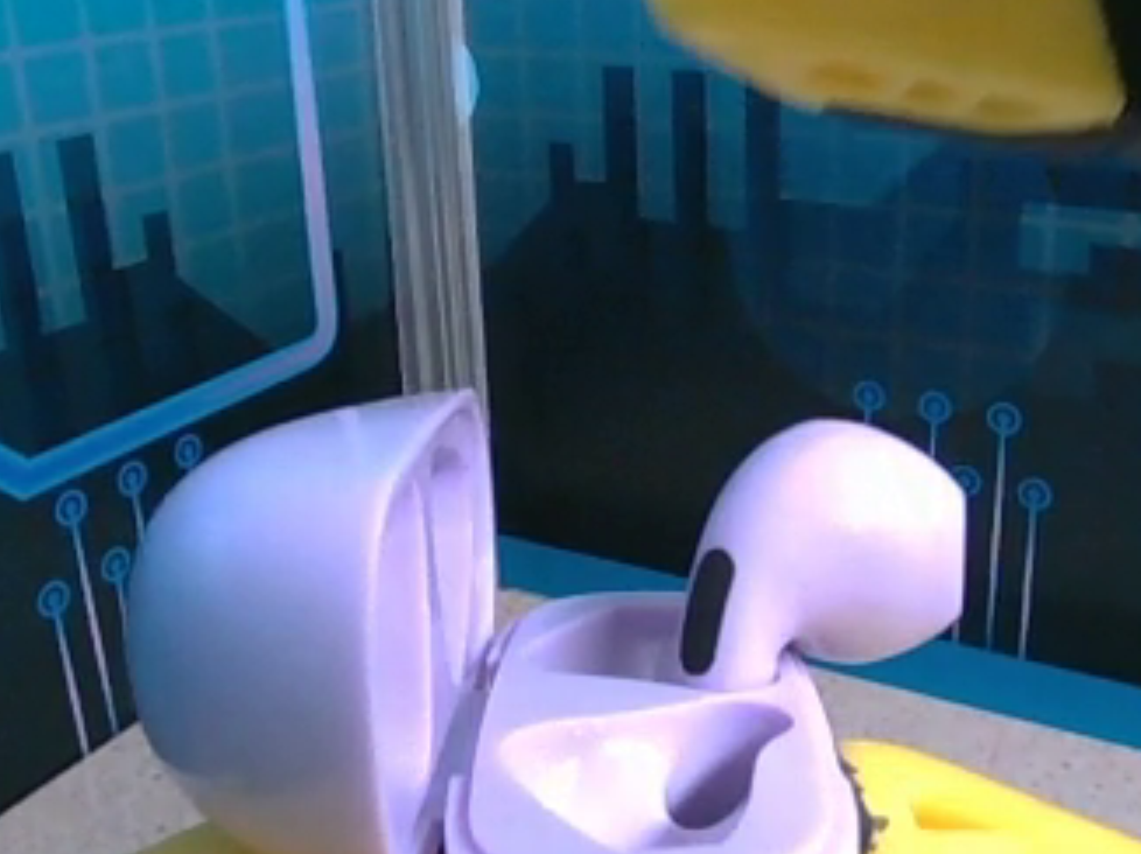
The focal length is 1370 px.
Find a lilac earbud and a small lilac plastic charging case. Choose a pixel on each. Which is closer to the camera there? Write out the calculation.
Lilac earbud: at (831, 554), depth ~ 8.1 cm
Small lilac plastic charging case: at (355, 761), depth ~ 5.9 cm
Compare the depths: 5.9 < 8.1
Answer: small lilac plastic charging case
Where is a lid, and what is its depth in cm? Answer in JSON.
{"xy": [309, 589], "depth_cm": 6.0}
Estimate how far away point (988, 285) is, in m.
0.681
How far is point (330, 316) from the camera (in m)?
0.779
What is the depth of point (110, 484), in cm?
65.7
